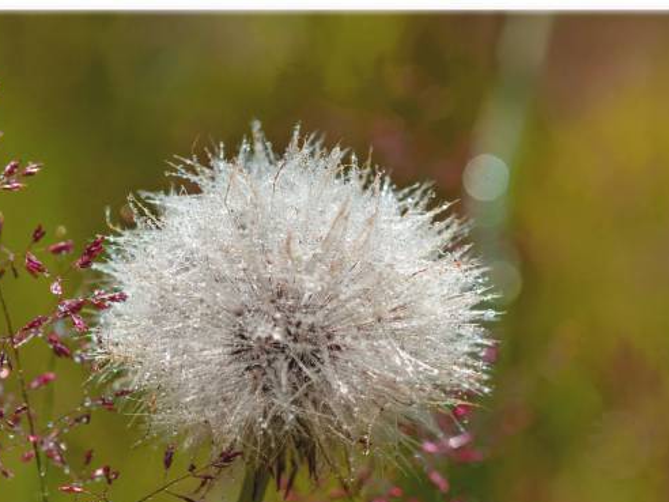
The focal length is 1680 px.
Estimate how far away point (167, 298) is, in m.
0.167
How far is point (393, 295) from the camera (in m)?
0.165
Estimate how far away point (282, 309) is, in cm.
16.5
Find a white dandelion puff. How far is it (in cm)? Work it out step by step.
Location: (293, 302)
Endpoints: (113, 286), (491, 313)
Apparent size = sqrt((491 - 113)**2 + (313 - 286)**2) = 379 px
Real size ~ 3.8 cm
Depth = focal length * real size / apparent size = 1680 * 3.8 / 379 = 16.8 cm
